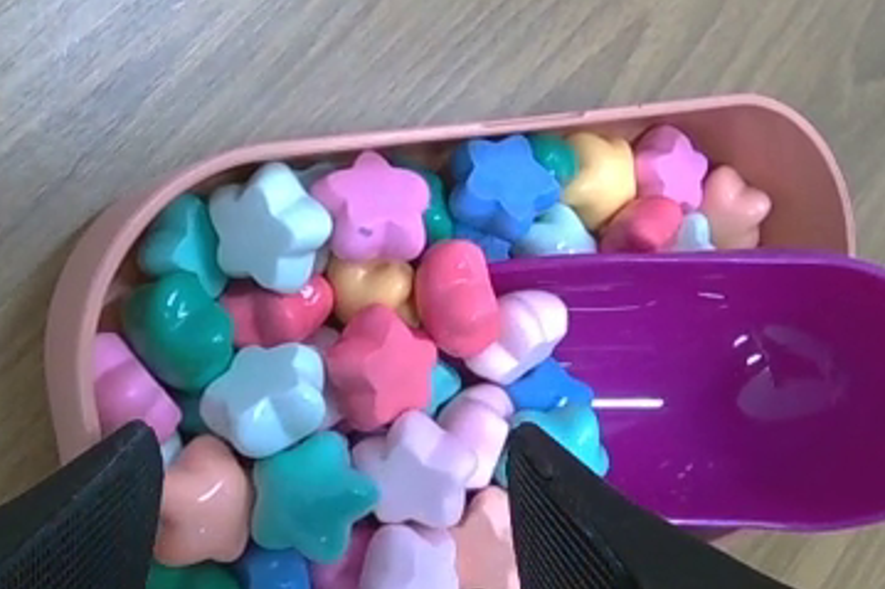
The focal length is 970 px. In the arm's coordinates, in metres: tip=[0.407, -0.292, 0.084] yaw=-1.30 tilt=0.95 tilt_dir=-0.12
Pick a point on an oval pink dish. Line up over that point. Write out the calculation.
Oval pink dish: pixel (80, 333)
Going straight down, the gripper lands at: (252, 418)
Gap right in the image ≈ -0.032 m
Gap up in the image ≈ 0.016 m
Image right, in the arm's axes = (cos(yaw), sin(yaw)) = (cos(-1.30), sin(-1.30)) = (0.267, -0.964)
Image up, in the arm's axes = (-sin(yaw), cos(yaw)) = (0.964, 0.267)
Move = gap right × image right + gap up × image up = -0.032 × (0.267, -0.964) + 0.016 × (0.964, 0.267) = (0.007, 0.035) m
Goal = tip + move = (0.407, -0.292) + (0.007, 0.035) = (0.414, -0.257) m
Distance to move = √(0.007² + 0.035²) = 0.036 m
Already lined up (within 0.02 m)? 0.036 ≥ 0.02, so no
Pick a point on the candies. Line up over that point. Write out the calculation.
Candies: pixel (338, 383)
Going straight down, the gripper lands at: (252, 418)
Gap right in the image ≈ 0.018 m
Gap up in the image ≈ 0.005 m
Image right, in the arm's axes = (cos(yaw), sin(yaw)) = (cos(-1.30), sin(-1.30)) = (0.267, -0.964)
Image up, in the arm's axes = (-sin(yaw), cos(yaw)) = (0.964, 0.267)
Move = gap right × image right + gap up × image up = 0.018 × (0.267, -0.964) + 0.005 × (0.964, 0.267) = (0.010, -0.016) m
Goal = tip + move = (0.407, -0.292) + (0.010, -0.016) = (0.417, -0.308) m
Distance to move = √(0.010² + (-0.016)²) = 0.019 m
Already lined up (within 0.02 m)? 0.019 < 0.02, so yes
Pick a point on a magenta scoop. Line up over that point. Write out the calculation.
Magenta scoop: pixel (782, 388)
Going straight down, the gripper lands at: (252, 418)
Gap right in the image ≈ 0.109 m
Gap up in the image ≈ 0.002 m
Image right, in the arm's axes = (cos(yaw), sin(yaw)) = (cos(-1.30), sin(-1.30)) = (0.267, -0.964)
Image up, in the arm's axes = (-sin(yaw), cos(yaw)) = (0.964, 0.267)
Move = gap right × image right + gap up × image up = 0.109 × (0.267, -0.964) + 0.002 × (0.964, 0.267) = (0.031, -0.105) m
Goal = tip + move = (0.407, -0.292) + (0.031, -0.105) = (0.438, -0.397) m
Distance to move = √(0.031² + (-0.105)²) = 0.109 m
Already lined up (within 0.02 m)? 0.109 ≥ 0.02, so no
